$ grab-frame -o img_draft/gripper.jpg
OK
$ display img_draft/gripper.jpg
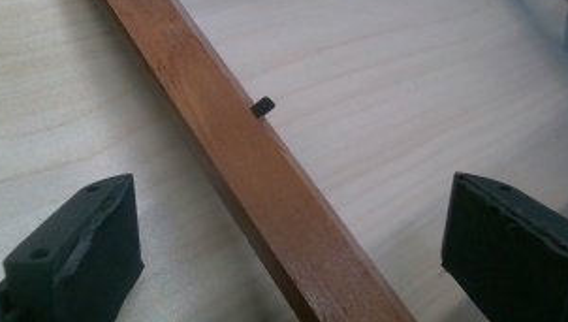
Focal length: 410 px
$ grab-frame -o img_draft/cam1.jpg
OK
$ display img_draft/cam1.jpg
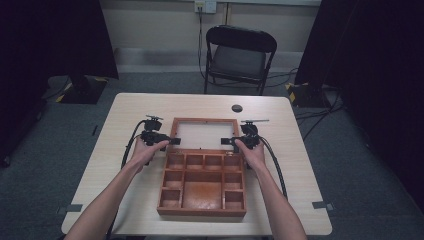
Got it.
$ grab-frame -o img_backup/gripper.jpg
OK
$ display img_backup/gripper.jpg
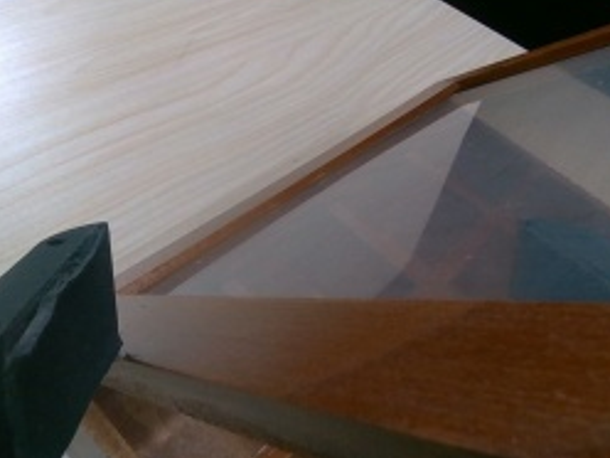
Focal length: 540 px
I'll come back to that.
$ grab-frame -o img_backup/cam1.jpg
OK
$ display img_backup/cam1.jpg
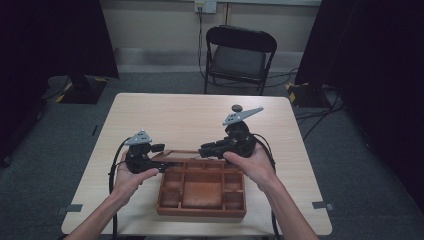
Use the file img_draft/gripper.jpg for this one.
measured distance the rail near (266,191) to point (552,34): 26 cm
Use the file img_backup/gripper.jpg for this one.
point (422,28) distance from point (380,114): 16 cm
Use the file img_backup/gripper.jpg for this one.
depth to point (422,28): 50 cm
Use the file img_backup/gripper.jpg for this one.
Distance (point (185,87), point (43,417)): 30 cm
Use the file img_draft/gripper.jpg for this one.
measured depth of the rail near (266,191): 9 cm
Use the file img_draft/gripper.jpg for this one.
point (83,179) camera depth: 11 cm
